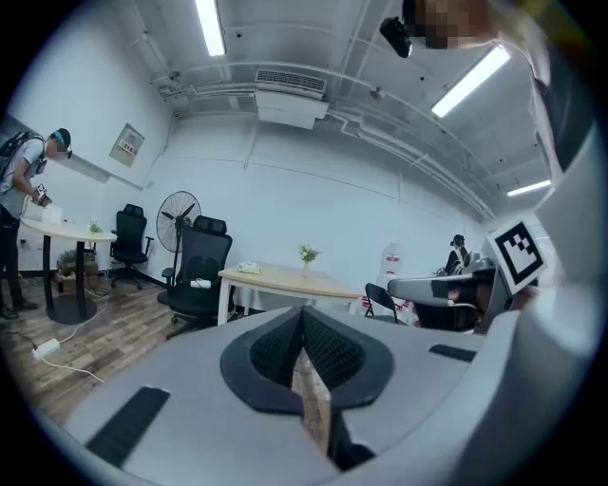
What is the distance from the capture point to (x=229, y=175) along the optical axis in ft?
6.18

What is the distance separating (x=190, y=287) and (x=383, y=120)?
3410 millimetres

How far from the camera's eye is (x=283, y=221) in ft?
6.32

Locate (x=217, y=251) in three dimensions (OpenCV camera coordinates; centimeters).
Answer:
(-91.3, 11.5, 138.8)

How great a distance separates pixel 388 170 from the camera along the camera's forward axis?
2.24 meters

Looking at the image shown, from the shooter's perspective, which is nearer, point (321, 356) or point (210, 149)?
point (321, 356)

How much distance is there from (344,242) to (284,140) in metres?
1.86

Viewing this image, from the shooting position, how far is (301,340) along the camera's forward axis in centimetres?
9.9

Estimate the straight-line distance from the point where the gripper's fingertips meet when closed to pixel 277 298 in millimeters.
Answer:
1890

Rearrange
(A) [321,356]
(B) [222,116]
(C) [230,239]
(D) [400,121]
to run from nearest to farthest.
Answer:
(A) [321,356] → (C) [230,239] → (D) [400,121] → (B) [222,116]

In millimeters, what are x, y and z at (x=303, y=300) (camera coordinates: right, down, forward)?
(5, 814, 1848)

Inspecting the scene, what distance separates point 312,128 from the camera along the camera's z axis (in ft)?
6.25

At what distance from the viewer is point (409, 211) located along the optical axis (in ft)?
7.34

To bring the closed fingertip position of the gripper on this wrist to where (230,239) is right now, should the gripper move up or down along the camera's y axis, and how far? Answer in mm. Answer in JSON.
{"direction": "up", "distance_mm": 60}

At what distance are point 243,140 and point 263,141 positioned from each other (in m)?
0.33

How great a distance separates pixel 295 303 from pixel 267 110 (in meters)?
2.77

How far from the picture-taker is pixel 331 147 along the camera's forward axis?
6.968ft

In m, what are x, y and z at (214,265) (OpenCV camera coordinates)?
(-0.924, 0.261, 1.341)

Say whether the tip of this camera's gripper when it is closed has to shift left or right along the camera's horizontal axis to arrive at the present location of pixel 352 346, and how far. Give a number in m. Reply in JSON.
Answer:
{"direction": "right", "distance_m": 0.017}

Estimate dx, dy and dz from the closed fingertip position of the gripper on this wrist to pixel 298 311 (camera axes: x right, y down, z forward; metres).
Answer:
(-0.011, -0.001, -0.011)

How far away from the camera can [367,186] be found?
2148 mm

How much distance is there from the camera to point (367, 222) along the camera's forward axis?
2092 millimetres

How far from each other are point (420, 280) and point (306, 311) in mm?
128

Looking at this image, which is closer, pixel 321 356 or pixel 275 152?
pixel 321 356

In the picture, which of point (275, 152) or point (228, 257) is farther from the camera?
point (275, 152)

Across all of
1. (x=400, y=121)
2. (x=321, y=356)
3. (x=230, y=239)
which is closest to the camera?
(x=321, y=356)

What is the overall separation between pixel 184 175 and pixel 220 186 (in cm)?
73.7
